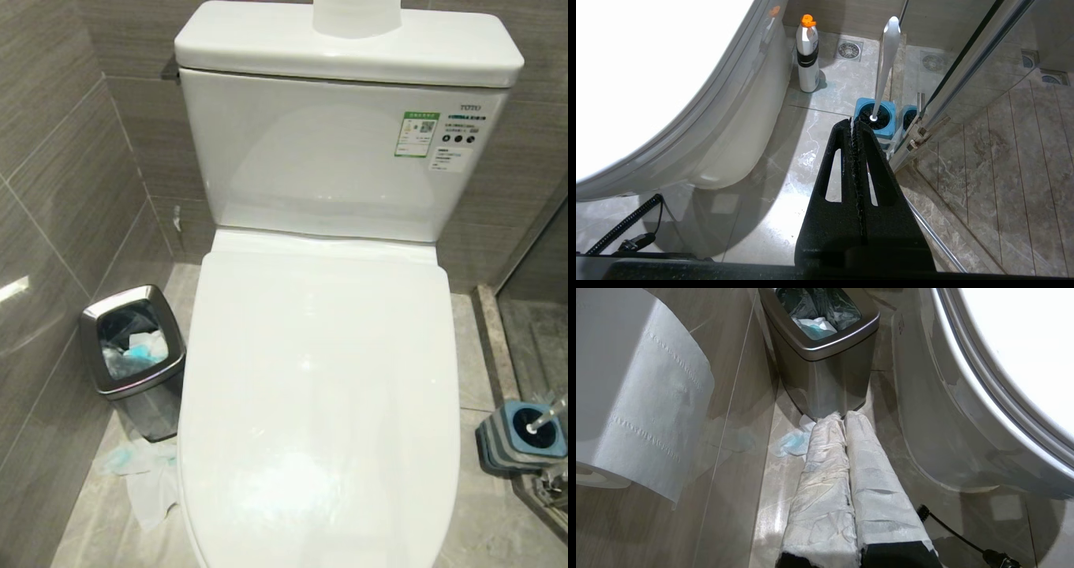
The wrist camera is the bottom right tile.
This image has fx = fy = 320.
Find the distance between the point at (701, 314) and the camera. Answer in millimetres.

around 408 millimetres

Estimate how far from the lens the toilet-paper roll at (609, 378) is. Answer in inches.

around 6 inches

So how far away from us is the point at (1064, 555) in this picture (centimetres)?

around 62 centimetres

